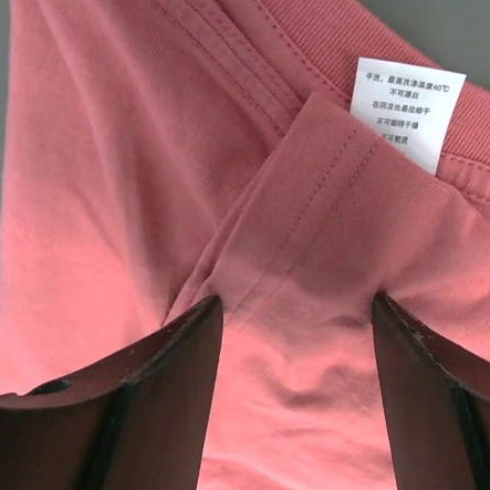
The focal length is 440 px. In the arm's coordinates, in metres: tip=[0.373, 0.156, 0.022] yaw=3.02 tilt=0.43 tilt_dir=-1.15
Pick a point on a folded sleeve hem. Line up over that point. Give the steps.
Folded sleeve hem: pixel (319, 231)
Spot straight below the gripper: (296, 304)
Gap right in the image ≈ 0.007 m
Gap up in the image ≈ 0.029 m
Image right, in the arm's axes = (cos(yaw), sin(yaw)) = (cos(3.02), sin(3.02)) = (-0.993, 0.121)
Image up, in the arm's axes = (-sin(yaw), cos(yaw)) = (-0.121, -0.993)
Move = gap right * image right + gap up * image up = 0.007 * (-0.993, 0.121) + 0.029 * (-0.121, -0.993) = (-0.010, -0.028) m
Target = tip + move = (0.373, 0.156) + (-0.010, -0.028) = (0.363, 0.128) m
Length of the move = sqrt((-0.010)^2 + (-0.028)^2) = 0.030 m
Lined up to begin with (within 0.02 m)? 0.030 >= 0.02, so no
